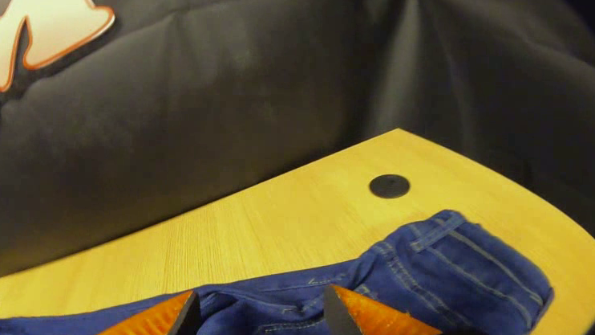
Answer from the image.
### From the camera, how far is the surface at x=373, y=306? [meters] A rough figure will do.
0.11 m

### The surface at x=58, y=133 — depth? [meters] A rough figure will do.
0.27 m

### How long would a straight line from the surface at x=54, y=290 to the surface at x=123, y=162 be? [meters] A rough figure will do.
0.30 m

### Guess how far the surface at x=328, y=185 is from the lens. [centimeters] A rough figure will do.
38 cm

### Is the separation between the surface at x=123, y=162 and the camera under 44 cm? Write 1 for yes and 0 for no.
1

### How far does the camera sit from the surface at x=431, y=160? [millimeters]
373 mm

